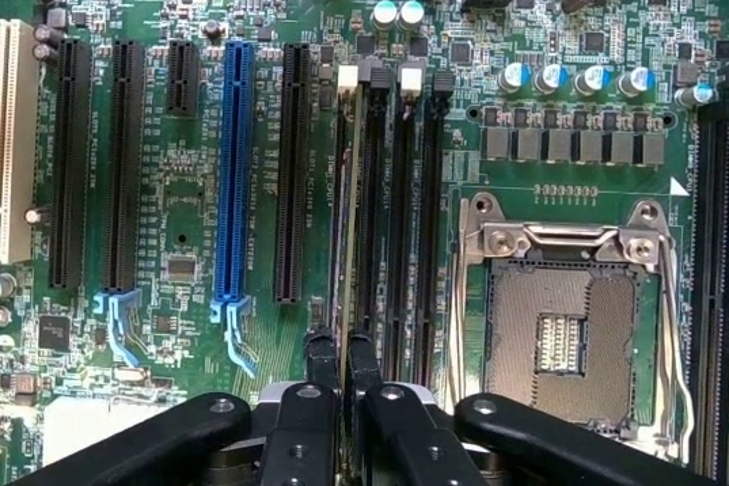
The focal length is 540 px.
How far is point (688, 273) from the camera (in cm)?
18.2
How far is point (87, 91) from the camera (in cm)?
19.5
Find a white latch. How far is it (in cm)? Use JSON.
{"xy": [346, 78], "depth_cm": 17.3}
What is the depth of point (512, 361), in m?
0.184
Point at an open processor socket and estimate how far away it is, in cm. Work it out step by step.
Location: (568, 331)
Edges: (450, 318), (679, 331)
Apparent size = √((679 − 450)² + (331 − 318)²) = 229 px
Real size ≈ 7.8 cm
Depth = focal length × real size ÷ apparent size = 540 × 7.8 ÷ 229 = 18.4 cm
